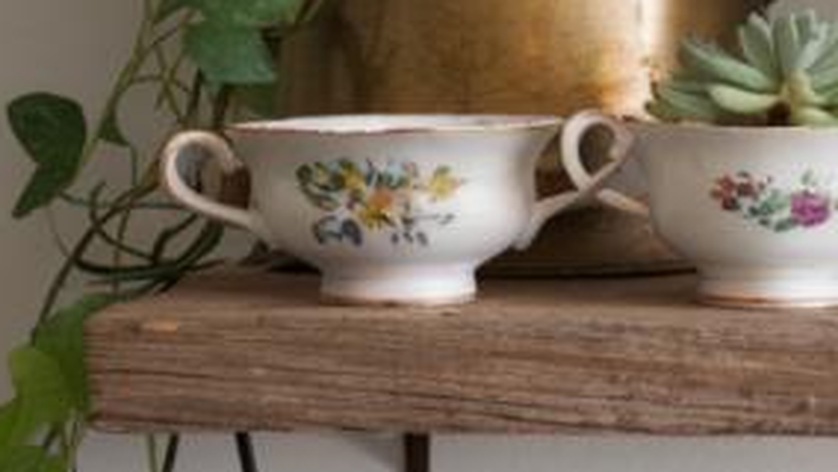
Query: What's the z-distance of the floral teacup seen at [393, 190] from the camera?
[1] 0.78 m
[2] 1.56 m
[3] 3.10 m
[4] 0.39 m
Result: 2
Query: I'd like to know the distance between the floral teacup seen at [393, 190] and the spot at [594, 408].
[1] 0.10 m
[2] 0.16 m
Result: 1
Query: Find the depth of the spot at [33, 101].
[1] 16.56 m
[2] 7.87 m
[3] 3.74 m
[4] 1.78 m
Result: 4
